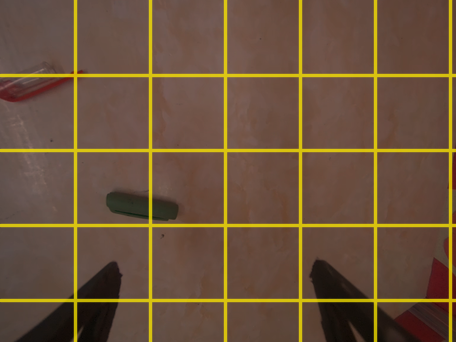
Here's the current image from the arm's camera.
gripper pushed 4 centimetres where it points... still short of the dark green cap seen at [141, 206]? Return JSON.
{"answer": true}

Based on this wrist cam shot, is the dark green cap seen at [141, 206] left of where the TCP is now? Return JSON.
{"answer": true}

